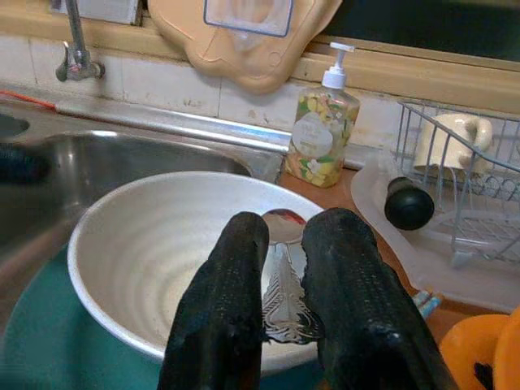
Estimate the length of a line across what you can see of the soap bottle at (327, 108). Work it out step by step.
Actual size ≈ 17.8 cm
Endpoints: (307, 180), (345, 45)
Size in the image = √((345 - 307)² + (180 - 45)²) = 140 px
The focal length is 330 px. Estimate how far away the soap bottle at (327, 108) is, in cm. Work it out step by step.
Depth = focal length · actual size / size in the image = 330 · 17.8 / 140 = 42.0 cm
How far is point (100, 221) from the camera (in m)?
0.196
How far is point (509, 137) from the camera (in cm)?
50.4
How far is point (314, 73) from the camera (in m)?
0.536
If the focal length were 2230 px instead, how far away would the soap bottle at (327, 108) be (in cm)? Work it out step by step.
Depth = focal length · actual size / size in the image = 2230 · 17.8 / 140 = 283.5 cm
